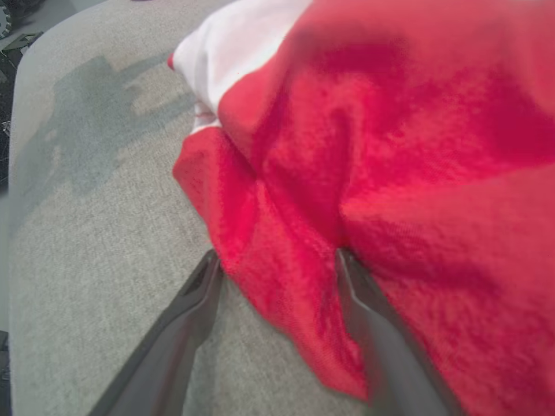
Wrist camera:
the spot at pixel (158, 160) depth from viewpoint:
17cm.
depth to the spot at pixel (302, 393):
9cm.
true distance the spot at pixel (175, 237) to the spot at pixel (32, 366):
8cm.
